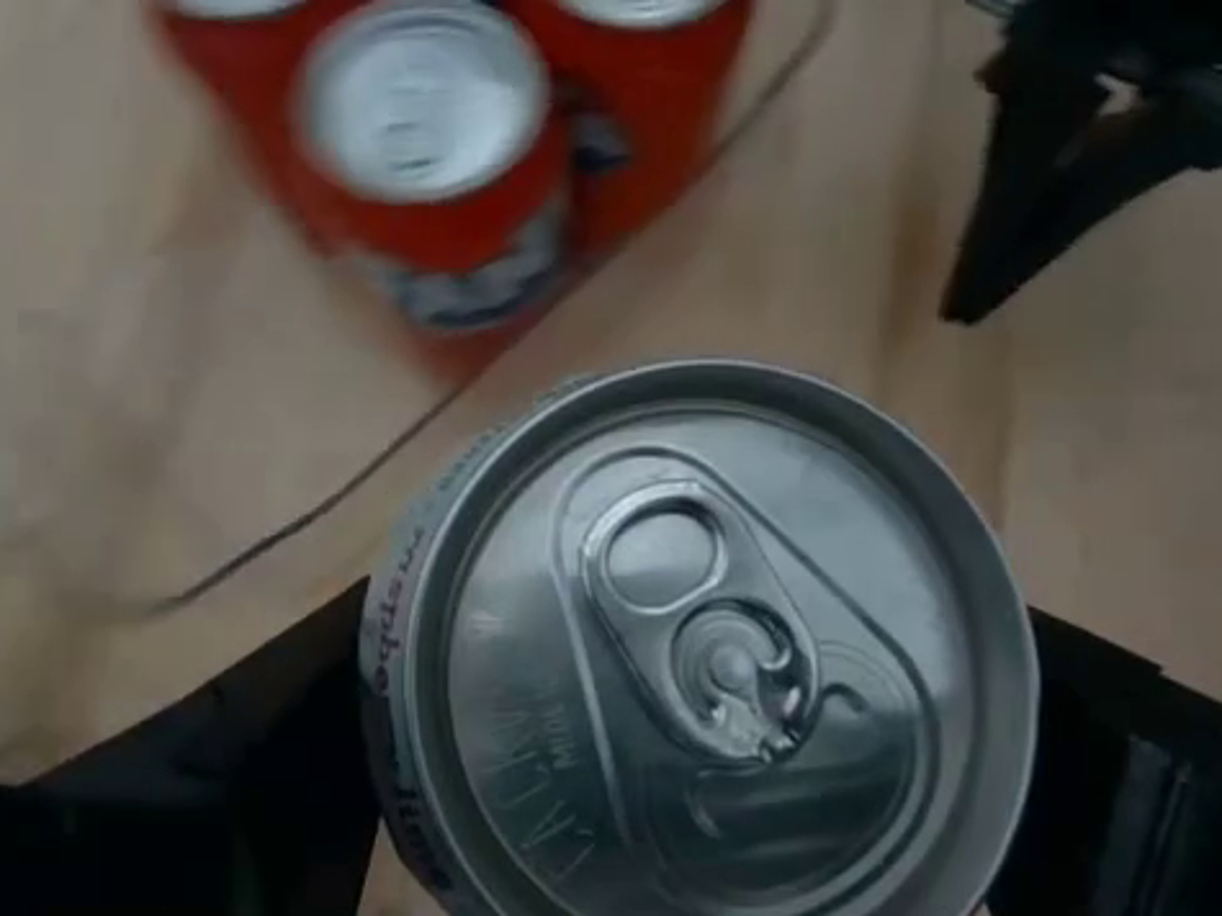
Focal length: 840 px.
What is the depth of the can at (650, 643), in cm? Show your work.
Actual span ≈ 6.2 cm
Endpoints: (361, 643), (1032, 643)
Apparent span = 1032 - 361 = 671 px
Depth = focal length × actual span / apparent span = 840 × 6.2 / 671 = 7.8 cm
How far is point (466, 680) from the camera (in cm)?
7.6
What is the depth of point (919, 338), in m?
0.306
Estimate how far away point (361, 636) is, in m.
0.083
